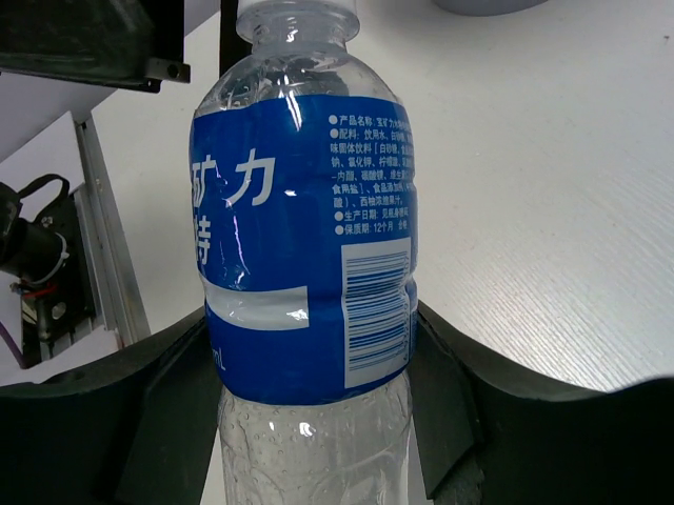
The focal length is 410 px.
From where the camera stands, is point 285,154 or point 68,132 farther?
point 68,132

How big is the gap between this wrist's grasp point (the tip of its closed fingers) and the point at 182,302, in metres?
0.301

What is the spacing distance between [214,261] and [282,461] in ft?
0.190

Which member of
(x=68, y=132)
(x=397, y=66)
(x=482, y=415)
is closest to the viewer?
(x=482, y=415)

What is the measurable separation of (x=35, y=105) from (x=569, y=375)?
2.601ft

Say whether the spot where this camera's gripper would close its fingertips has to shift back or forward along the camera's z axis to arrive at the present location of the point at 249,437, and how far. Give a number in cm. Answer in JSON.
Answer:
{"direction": "back", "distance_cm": 3.8}

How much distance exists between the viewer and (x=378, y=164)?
0.095 metres

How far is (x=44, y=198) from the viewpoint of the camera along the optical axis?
57.3cm

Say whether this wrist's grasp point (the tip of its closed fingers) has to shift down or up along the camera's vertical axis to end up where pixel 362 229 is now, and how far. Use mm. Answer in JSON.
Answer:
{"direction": "up", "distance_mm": 23}

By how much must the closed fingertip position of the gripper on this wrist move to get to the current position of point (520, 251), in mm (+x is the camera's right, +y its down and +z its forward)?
(145, -22, 161)

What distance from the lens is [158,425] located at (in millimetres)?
84

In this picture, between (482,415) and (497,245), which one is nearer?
(482,415)

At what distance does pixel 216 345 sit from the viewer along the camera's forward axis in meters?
0.105

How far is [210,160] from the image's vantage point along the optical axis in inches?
3.71

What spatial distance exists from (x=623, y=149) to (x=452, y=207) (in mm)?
135

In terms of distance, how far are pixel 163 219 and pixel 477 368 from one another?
45.7 centimetres

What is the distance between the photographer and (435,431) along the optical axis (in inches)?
4.03

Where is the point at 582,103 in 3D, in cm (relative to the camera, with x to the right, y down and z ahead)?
(20.6, -13.0, 34.3)

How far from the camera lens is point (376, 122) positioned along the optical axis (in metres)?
0.094

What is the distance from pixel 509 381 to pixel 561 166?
309 mm

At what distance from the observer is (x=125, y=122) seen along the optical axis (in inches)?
23.25

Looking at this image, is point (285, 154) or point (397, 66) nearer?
point (285, 154)

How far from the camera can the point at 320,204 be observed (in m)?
0.090

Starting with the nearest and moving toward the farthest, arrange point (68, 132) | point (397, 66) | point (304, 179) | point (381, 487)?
point (304, 179)
point (381, 487)
point (397, 66)
point (68, 132)

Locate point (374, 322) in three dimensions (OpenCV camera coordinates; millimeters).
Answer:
(9, 15, 99)

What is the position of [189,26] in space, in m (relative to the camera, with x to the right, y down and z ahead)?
(-0.234, -0.366, 0.643)

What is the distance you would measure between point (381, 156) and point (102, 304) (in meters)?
0.446
